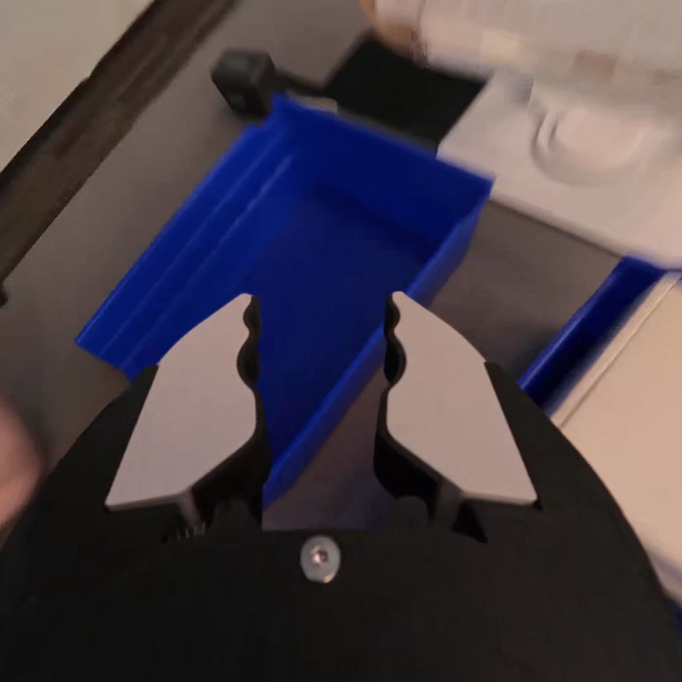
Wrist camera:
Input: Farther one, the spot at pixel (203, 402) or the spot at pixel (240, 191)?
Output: The spot at pixel (240, 191).
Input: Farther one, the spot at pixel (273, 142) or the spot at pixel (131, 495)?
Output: The spot at pixel (273, 142).
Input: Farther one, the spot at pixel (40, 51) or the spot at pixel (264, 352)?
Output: The spot at pixel (40, 51).
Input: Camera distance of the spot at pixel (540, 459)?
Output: 7.2 cm.
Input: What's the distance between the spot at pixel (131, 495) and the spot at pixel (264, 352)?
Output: 28.5 cm.
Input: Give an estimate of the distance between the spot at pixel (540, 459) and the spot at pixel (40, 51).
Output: 293.0 cm.
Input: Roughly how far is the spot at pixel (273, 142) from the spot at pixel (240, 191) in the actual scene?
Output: 5.4 cm.
